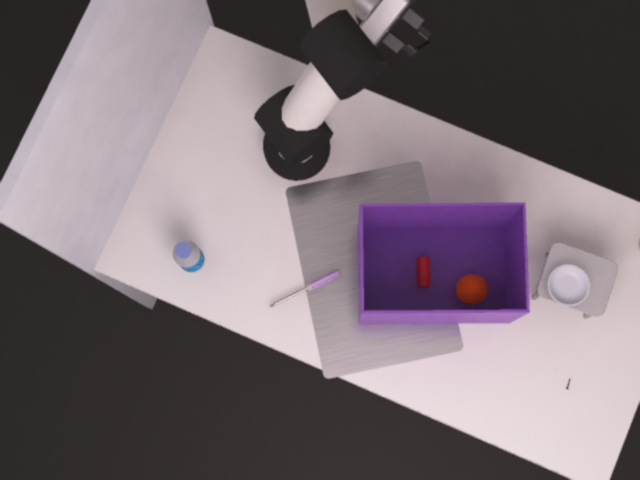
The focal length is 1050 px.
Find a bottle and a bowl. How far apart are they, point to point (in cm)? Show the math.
Bottle: pixel (188, 256), depth ~ 198.8 cm
Bowl: pixel (568, 285), depth ~ 199.1 cm
Difference across the image ~ 72.4 cm
Depth difference = 199.1 - 198.8 = 0.3 cm
Total distance = sqrt(difference across the image**2 + depth difference**2) = sqrt(72.4**2 + 0.3**2) = 72.4 cm
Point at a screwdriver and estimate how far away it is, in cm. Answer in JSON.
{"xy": [313, 285], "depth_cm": 208.4}
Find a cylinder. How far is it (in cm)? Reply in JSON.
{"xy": [423, 272], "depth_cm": 207.0}
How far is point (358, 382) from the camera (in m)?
2.067
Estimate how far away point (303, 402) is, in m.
2.753
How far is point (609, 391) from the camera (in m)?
2.056
